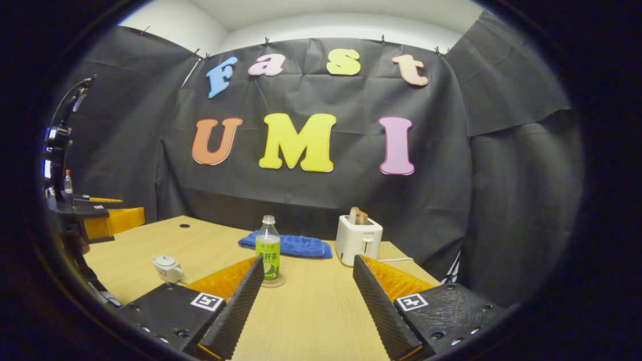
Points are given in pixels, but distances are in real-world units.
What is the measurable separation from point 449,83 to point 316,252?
1146 millimetres

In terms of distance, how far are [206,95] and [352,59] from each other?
3.153 feet

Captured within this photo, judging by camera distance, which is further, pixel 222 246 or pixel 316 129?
pixel 316 129

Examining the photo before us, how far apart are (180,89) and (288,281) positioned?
1.521 metres

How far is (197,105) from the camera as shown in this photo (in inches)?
35.59

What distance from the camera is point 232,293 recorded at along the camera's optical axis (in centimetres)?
7.9

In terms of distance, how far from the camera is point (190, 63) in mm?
861

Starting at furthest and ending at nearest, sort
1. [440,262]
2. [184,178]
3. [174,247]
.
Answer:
[184,178], [440,262], [174,247]

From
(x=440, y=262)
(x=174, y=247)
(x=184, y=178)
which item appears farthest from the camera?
(x=184, y=178)

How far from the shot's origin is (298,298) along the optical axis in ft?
1.099

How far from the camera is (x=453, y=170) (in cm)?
66.4

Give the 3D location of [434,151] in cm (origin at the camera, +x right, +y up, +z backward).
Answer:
(51.3, 14.3, -69.7)

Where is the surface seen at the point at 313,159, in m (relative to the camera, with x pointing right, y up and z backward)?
(-0.034, 0.102, -0.783)

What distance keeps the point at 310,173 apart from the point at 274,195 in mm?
194

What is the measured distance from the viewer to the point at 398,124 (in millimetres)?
724

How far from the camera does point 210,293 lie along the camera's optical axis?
7.3cm

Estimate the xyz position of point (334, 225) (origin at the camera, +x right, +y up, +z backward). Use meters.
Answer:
(0.057, -0.217, -0.751)

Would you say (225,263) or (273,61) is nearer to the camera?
(225,263)

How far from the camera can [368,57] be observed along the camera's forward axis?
2.684ft

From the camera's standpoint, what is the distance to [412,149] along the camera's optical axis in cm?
71.1

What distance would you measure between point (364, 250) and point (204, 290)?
0.507m

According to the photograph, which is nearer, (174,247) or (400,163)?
(174,247)

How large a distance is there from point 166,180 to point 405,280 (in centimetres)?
129.4
